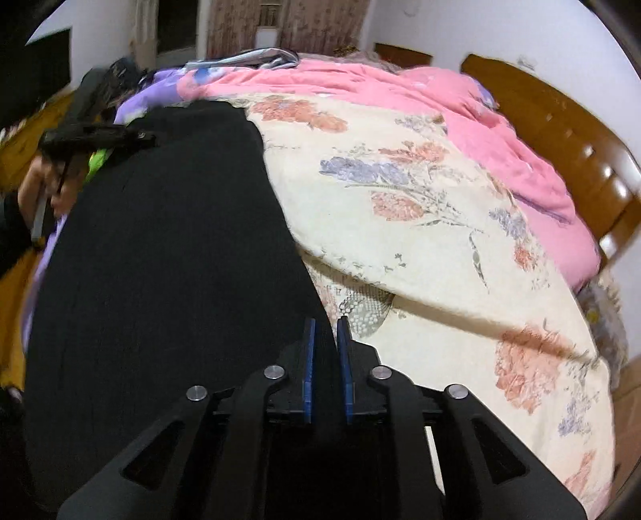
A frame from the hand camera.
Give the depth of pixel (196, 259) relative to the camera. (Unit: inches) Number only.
5.6

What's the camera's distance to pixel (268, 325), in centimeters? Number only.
12.3

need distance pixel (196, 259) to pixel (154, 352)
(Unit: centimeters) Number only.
6.4

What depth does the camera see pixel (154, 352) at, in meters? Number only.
0.107

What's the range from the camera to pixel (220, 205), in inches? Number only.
6.6

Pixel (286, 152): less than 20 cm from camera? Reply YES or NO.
NO

